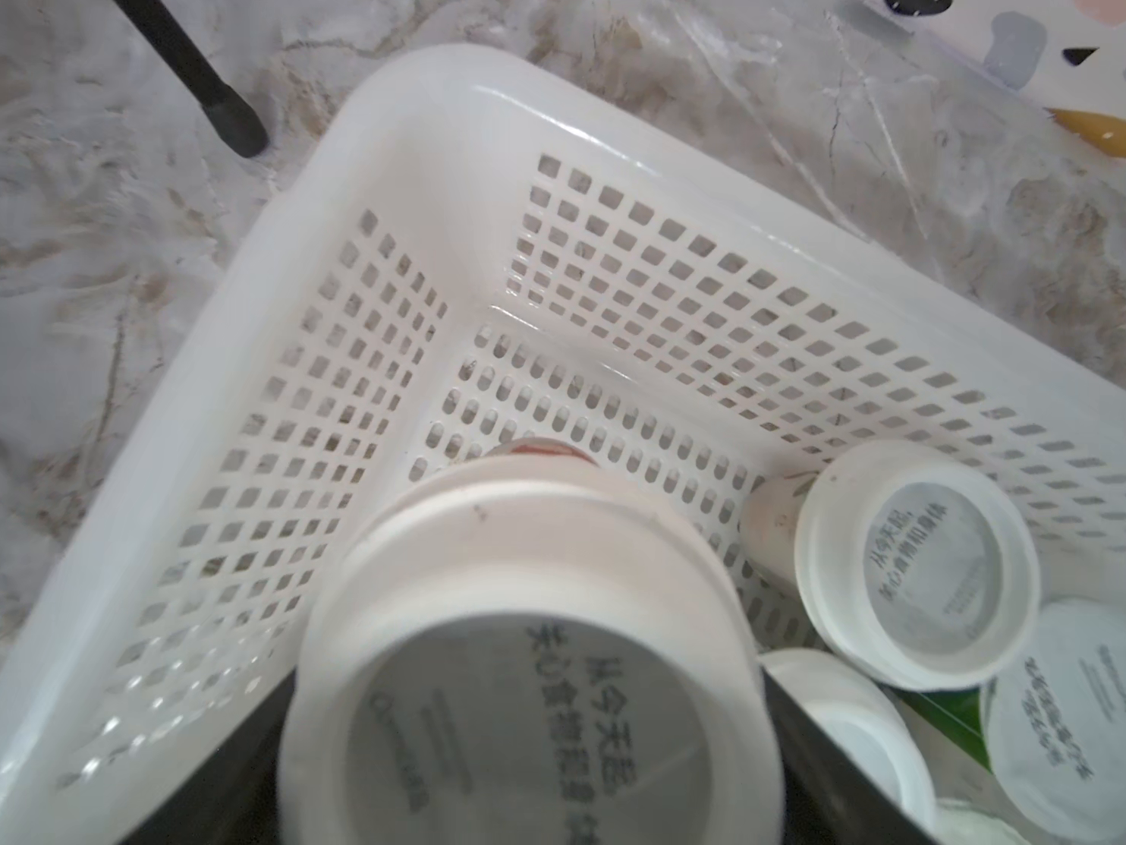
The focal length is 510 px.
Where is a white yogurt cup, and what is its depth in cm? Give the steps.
Location: (907, 552)
Opposite edges: (821, 635), (988, 478)
Size in the image = √((988 - 821)² + (635 - 478)²) = 229 px
Actual size ≈ 7.0 cm
Depth = focal length × actual size / size in the image = 510 × 7.0 / 229 = 15.6 cm
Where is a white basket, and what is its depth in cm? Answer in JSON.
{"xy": [507, 267], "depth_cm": 21.0}
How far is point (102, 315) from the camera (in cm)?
22.7
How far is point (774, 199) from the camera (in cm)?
14.2
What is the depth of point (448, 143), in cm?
14.9
